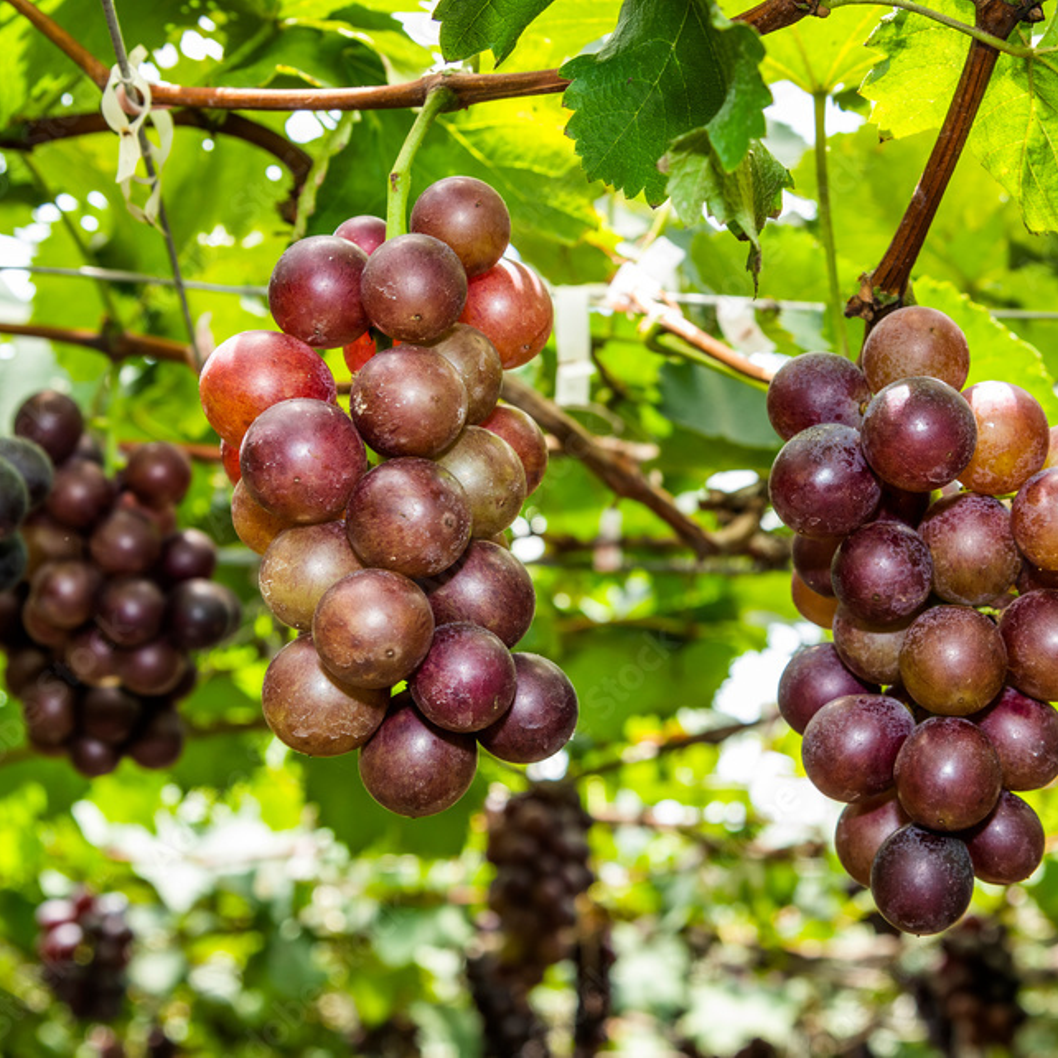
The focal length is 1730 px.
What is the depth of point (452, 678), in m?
0.332
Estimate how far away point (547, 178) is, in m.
0.517
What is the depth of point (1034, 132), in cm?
41.5
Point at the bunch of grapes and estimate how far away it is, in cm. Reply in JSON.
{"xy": [407, 508], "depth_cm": 32.9}
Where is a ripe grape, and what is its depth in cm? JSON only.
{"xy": [259, 379], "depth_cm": 34.9}
